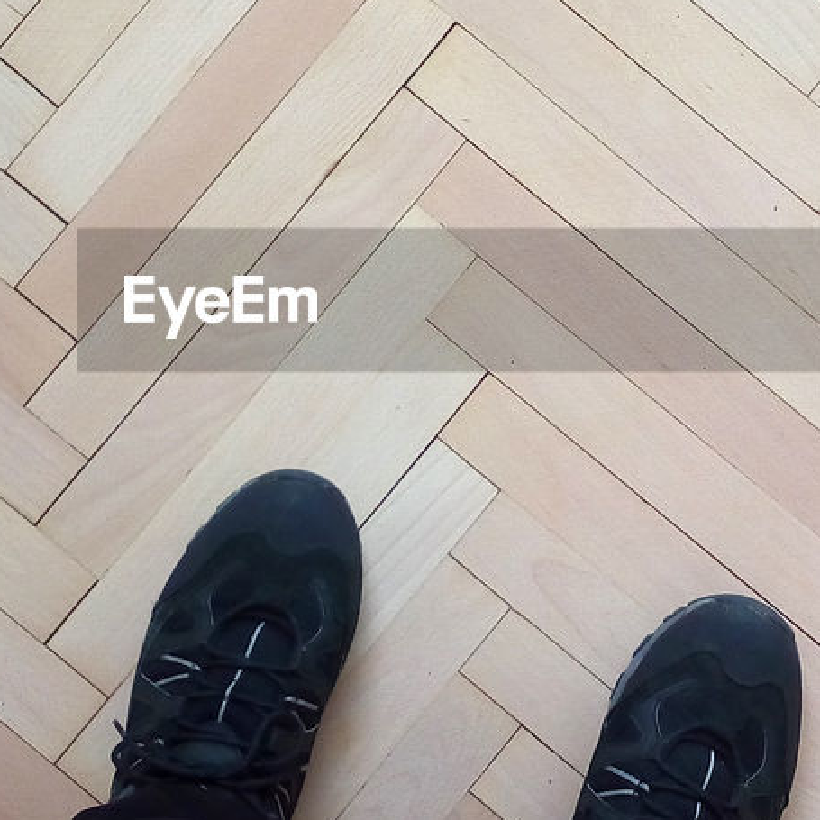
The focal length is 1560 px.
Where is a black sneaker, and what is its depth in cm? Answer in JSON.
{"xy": [247, 646], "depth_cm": 90.4}
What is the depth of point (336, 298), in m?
0.93
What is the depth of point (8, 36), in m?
0.94
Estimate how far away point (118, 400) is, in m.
0.93
